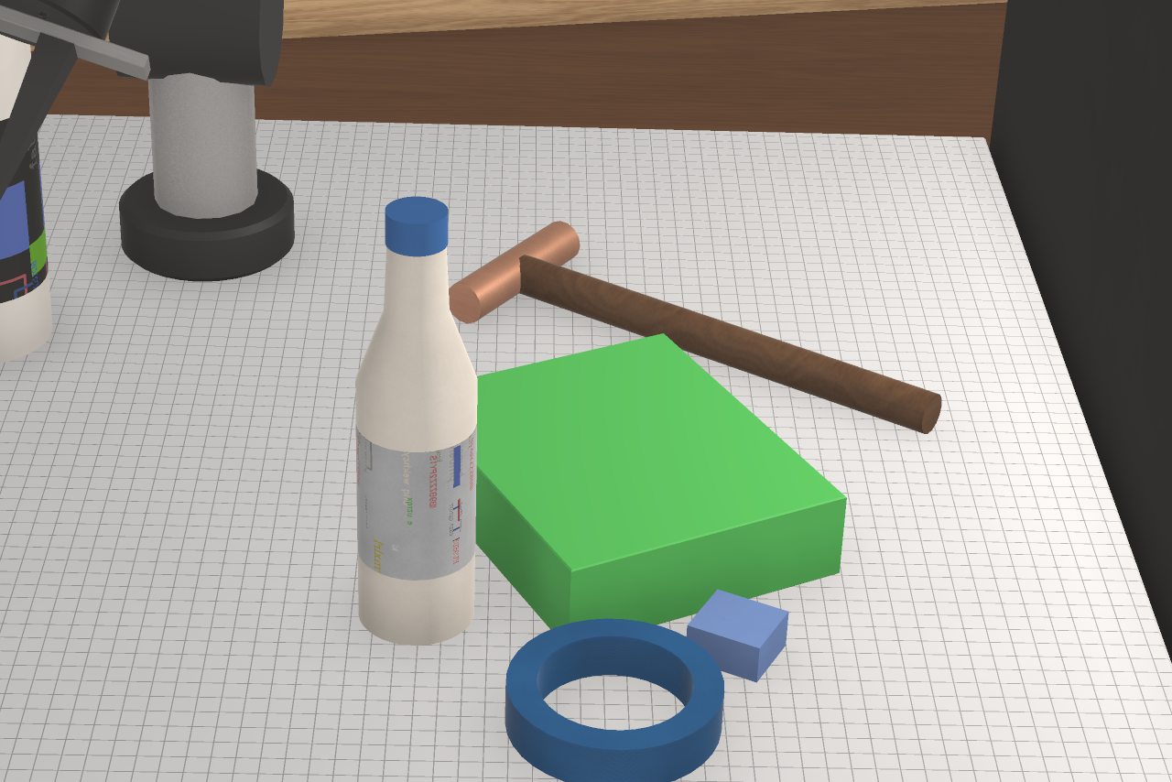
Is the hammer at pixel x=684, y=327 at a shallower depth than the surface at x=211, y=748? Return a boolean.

false

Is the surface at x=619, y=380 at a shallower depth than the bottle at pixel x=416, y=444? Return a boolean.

false

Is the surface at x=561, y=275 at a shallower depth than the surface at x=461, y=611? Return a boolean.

false

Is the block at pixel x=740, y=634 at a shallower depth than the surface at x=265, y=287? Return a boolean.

true

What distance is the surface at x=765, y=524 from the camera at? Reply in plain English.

4.4 feet from the camera.

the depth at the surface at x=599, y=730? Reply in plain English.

The surface at x=599, y=730 sits about 4.0 feet away.

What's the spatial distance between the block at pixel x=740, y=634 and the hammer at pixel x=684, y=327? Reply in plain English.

It's about 1.1 feet.

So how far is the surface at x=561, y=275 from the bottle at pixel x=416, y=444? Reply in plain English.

Roughly 1.3 feet in a straight line.

